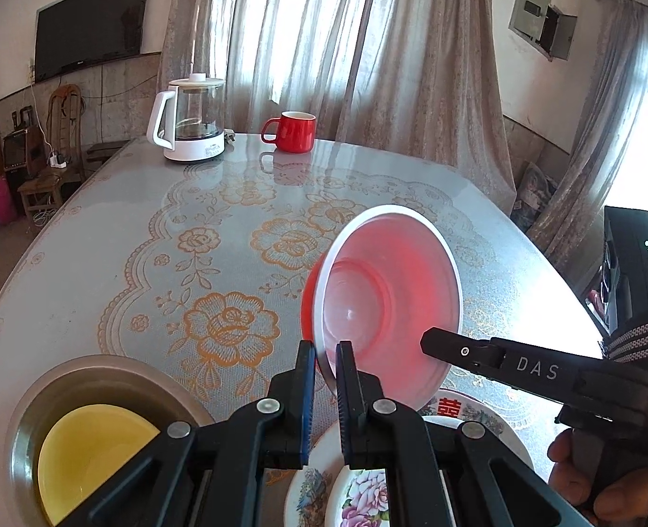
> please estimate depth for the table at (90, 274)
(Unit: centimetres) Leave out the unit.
25.9
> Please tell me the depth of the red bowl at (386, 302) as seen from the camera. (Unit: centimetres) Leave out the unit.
19.8
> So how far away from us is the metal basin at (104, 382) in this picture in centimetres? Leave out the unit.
14.4
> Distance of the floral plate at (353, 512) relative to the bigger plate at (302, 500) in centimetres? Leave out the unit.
4.1
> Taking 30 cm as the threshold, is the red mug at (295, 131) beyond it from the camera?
Yes.
